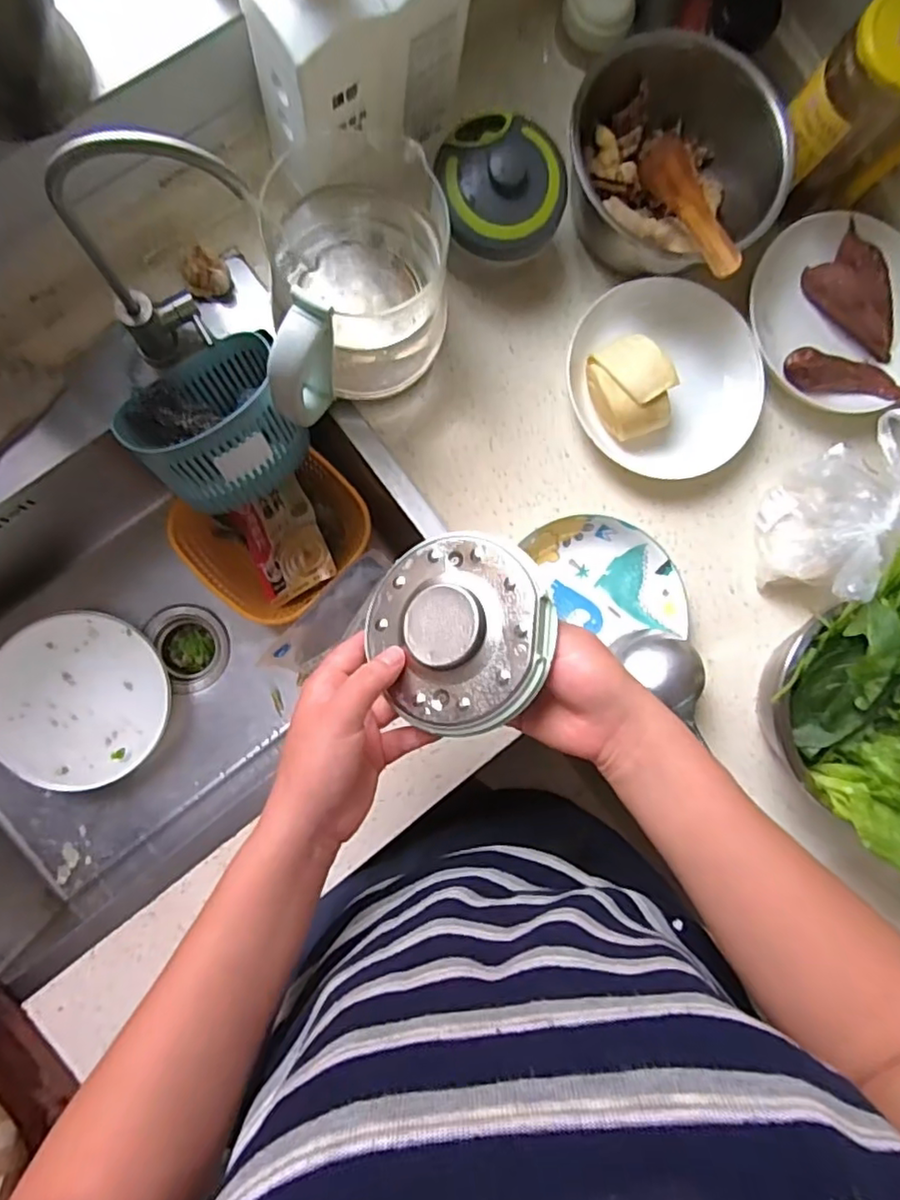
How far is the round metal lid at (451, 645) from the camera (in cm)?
40.2
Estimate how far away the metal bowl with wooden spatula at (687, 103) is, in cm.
61.3
